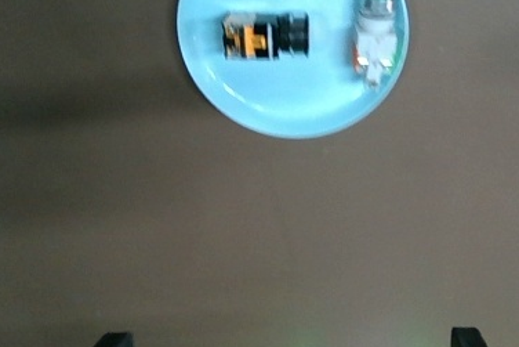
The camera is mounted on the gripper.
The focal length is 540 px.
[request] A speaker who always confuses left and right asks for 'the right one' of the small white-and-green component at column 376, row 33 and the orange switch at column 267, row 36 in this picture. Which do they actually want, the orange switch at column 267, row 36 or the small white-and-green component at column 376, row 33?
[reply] the orange switch
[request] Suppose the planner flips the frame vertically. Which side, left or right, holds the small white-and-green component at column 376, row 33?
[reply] right
